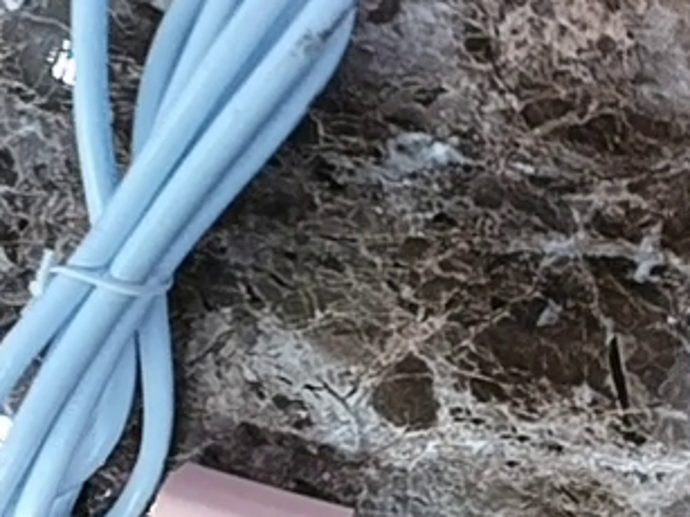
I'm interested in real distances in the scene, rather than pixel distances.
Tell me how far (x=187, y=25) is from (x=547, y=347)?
0.351ft

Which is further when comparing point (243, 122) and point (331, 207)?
point (331, 207)

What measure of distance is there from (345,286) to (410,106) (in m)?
0.044

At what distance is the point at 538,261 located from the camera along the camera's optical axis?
17.0 cm

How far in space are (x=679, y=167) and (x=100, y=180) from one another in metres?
0.127

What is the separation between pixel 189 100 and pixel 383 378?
78 millimetres

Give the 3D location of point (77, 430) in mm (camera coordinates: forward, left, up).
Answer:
(146, 53, -35)

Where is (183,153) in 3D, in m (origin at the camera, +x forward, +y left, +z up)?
(0.142, 0.030, 0.020)

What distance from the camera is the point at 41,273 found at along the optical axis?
18.9cm

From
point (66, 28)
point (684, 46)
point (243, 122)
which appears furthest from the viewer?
point (66, 28)

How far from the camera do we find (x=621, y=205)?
16.6 cm

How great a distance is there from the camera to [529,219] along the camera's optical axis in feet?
0.557

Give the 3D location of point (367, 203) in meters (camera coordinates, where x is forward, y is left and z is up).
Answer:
(0.175, -0.005, 0.012)

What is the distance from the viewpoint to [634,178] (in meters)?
0.165

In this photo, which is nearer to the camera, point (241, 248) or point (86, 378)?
point (86, 378)

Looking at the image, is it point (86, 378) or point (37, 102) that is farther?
point (37, 102)

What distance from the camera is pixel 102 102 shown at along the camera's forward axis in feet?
0.481

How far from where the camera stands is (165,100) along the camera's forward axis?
0.492ft

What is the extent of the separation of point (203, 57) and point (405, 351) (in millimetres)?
80

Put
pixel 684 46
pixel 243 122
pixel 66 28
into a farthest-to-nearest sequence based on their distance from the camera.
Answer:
pixel 66 28, pixel 684 46, pixel 243 122

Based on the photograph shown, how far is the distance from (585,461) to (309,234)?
0.275ft

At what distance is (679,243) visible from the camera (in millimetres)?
164

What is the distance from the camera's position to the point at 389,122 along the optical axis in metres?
0.173
